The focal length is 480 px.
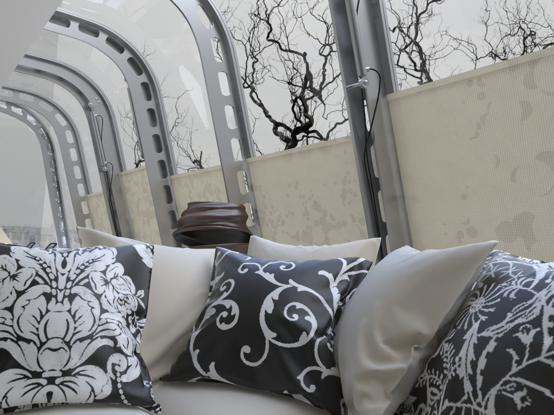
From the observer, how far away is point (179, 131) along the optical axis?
5.27 meters

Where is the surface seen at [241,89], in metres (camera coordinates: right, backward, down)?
(-0.32, -4.28, -1.05)

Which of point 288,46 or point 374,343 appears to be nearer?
point 374,343

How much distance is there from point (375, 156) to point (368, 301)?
1805 mm

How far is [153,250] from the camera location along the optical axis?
1.62 meters

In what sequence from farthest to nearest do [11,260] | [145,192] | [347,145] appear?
[145,192], [347,145], [11,260]

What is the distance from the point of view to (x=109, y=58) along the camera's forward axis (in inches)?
204

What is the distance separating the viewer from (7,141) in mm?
8802

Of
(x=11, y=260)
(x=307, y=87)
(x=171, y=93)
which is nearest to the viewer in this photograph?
(x=11, y=260)

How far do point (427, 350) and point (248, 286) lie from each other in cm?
58

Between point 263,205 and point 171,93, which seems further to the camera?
point 171,93

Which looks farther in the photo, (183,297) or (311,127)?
(311,127)

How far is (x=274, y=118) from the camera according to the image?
13.2 ft

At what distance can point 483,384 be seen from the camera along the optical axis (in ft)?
3.18

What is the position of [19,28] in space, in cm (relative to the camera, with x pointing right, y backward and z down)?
(-241, -450, -168)

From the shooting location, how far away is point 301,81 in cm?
368

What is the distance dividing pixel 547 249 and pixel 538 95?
2.55 ft

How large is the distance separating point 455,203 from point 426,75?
2.56ft

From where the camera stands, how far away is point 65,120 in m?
8.00

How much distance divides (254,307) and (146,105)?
14.6 feet

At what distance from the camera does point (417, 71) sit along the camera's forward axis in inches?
114

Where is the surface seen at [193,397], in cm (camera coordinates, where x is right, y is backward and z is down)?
(-23, -136, 54)

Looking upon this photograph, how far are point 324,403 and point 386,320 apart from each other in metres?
0.30
